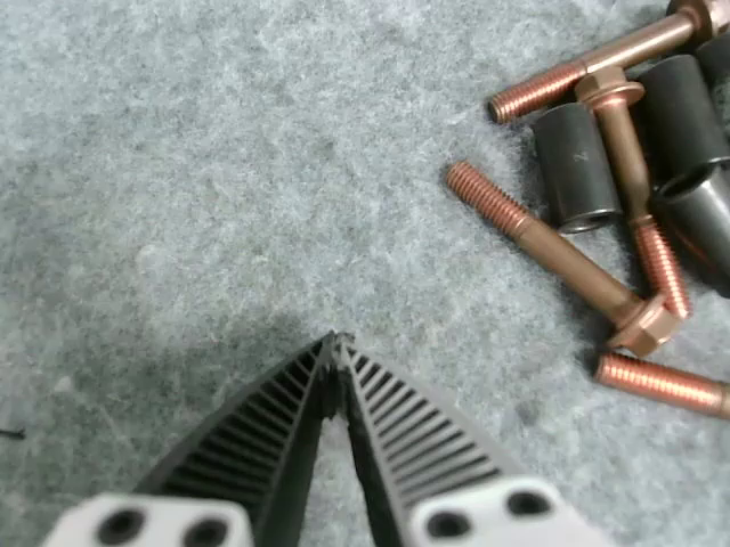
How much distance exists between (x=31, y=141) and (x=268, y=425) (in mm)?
146

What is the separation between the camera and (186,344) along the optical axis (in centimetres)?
15.3

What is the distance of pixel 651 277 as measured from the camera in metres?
0.14

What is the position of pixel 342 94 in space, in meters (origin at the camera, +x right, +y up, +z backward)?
(-0.007, 0.060, -0.170)

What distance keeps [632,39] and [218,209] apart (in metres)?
0.14

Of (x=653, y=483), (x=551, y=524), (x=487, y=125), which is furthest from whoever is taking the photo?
(x=487, y=125)

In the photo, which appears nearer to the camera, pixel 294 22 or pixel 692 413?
pixel 692 413

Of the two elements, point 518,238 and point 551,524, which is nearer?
point 551,524

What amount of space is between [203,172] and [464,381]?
105 millimetres

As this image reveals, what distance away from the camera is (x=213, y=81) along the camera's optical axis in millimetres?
176

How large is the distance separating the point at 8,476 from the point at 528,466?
0.486 ft

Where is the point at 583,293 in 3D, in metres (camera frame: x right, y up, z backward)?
(0.060, -0.005, -0.140)

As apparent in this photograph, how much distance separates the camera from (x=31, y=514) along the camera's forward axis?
14.6 centimetres

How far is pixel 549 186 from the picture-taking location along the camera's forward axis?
0.15 m

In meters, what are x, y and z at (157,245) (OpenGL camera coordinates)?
(-0.065, 0.009, -0.163)

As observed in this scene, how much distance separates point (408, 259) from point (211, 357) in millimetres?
65

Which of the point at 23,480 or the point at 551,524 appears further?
the point at 23,480

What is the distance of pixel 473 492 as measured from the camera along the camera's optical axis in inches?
2.99

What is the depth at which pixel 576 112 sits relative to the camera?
0.478 ft

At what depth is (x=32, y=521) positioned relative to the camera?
0.14m

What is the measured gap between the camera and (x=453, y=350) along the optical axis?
0.477ft

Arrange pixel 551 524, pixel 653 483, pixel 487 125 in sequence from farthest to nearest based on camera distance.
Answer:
pixel 487 125 → pixel 653 483 → pixel 551 524

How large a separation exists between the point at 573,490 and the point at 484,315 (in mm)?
50
